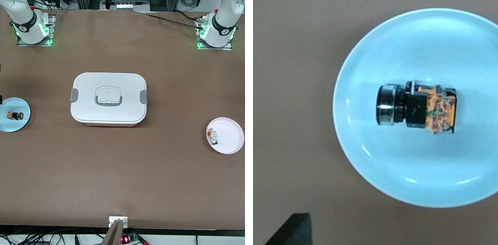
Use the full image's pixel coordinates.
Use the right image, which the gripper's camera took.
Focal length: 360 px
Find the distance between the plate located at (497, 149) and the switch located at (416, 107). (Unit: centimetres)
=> Looks like 9.0cm.
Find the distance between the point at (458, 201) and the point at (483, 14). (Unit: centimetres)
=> Looks like 17.4cm.
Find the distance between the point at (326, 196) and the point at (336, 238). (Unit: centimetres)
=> Looks like 5.0cm.
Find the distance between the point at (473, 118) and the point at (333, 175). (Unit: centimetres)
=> Looks like 14.8cm.
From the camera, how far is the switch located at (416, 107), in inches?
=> I'd say 11.8in.
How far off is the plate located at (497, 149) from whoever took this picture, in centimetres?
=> That's 32.1cm.
